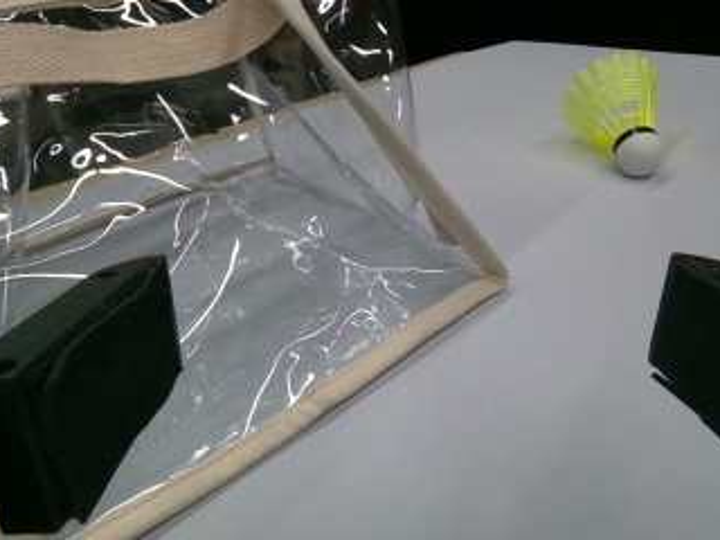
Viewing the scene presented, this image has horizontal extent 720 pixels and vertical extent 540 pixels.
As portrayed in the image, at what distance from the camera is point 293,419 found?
0.571 feet

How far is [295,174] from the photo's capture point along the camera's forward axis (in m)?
0.36

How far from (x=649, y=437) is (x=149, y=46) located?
0.24 metres

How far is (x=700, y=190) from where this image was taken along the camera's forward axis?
10.98 inches

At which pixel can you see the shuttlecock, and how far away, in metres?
[622,106], 0.306 metres

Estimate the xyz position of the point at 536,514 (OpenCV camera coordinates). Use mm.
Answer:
(51, 71, 138)

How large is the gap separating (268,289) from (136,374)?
6.63 inches

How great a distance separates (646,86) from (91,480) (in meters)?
0.36

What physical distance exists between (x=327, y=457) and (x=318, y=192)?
0.666 feet

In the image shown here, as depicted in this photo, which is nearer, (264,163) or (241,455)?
(241,455)

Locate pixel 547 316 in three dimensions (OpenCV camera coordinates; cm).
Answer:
(8.1, 2.0, 20.7)

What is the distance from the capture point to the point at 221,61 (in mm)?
224

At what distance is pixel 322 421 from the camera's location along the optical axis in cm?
17.6

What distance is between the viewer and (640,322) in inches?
7.74

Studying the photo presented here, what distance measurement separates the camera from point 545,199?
290 mm

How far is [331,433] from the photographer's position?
0.560ft

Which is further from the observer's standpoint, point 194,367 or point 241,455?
point 194,367

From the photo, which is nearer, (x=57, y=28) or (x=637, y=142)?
(x=57, y=28)
